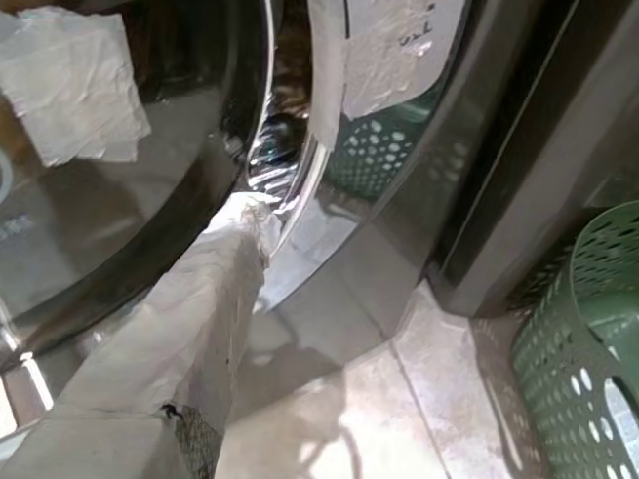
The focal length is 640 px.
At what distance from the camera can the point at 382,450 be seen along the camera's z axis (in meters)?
0.71

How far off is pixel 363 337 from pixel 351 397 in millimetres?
105

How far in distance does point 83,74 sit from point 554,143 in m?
0.30

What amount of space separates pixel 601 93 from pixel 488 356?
424 millimetres

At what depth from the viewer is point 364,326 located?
62.5cm

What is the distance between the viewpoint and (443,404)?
0.72m

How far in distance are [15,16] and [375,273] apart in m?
0.34

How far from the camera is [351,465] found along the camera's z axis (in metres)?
0.70

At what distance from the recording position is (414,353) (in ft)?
2.47

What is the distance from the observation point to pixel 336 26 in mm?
205

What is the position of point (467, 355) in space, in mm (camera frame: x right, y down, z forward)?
(177, 139, 739)

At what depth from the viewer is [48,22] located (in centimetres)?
18.7

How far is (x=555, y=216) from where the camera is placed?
49.8 centimetres

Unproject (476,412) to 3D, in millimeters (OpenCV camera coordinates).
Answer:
(182, 201, 713)

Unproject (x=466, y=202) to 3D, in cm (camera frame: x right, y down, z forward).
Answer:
(12.1, -3.0, 51.2)

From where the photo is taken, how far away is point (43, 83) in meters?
0.20
